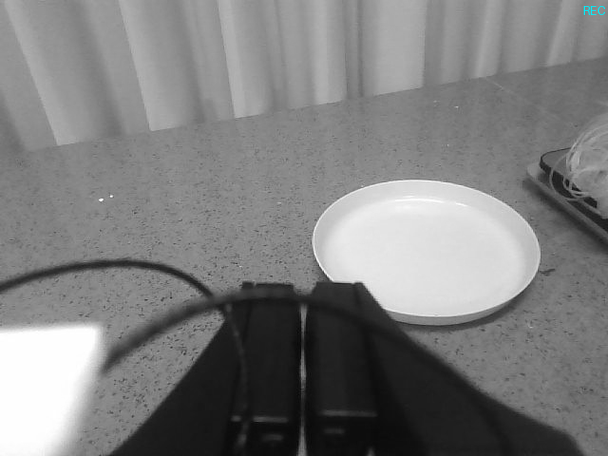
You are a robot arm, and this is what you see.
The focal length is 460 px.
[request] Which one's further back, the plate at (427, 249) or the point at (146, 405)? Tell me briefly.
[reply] The plate at (427, 249) is deeper.
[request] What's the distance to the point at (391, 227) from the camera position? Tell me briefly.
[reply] Estimated at 438 millimeters.
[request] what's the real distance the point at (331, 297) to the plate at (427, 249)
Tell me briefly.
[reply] Around 317 millimeters, point to point.
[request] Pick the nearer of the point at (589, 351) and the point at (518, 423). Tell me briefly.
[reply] The point at (518, 423) is in front.
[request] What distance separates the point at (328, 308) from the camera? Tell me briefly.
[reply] Somewhere near 101 millimeters.
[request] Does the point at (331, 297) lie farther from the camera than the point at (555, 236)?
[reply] no
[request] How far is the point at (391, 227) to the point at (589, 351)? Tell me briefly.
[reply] The distance is about 182 millimeters.
